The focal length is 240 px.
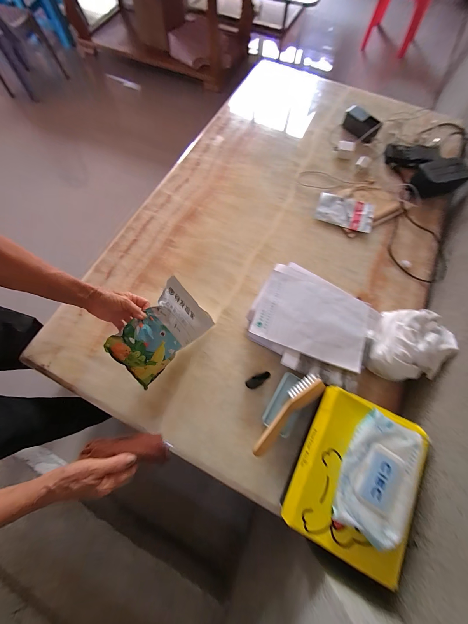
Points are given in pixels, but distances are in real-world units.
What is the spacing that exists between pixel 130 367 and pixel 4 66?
231.6 cm

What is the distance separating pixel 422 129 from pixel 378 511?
1249 millimetres

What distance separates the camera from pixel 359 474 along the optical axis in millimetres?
404

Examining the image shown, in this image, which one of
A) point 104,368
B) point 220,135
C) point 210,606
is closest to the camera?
point 104,368

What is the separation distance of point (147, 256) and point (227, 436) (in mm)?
530

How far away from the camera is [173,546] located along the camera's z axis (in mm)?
764

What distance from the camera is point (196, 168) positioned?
2.693 feet

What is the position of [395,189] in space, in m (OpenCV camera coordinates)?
(0.527, -0.400, 0.811)

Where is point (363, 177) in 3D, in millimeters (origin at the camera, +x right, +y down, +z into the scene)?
(427, -446, 816)

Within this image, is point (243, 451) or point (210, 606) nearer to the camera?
point (243, 451)

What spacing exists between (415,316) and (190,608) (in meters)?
1.00

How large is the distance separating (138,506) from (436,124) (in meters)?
1.83

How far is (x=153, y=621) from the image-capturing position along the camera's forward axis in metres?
0.62

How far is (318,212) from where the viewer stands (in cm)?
75.8

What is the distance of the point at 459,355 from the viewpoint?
506mm

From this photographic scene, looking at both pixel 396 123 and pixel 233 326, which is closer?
pixel 233 326

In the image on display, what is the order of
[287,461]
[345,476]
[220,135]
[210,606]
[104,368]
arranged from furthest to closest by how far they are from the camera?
1. [220,135]
2. [210,606]
3. [104,368]
4. [287,461]
5. [345,476]

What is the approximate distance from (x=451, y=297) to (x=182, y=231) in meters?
0.74

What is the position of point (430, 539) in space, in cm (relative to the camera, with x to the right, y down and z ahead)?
(31.4, 36.8, 38.1)

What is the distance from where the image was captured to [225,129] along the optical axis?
90.4 centimetres

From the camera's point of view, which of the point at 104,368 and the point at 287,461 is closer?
the point at 287,461

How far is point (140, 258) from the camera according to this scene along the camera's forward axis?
0.68m

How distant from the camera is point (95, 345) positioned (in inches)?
23.09
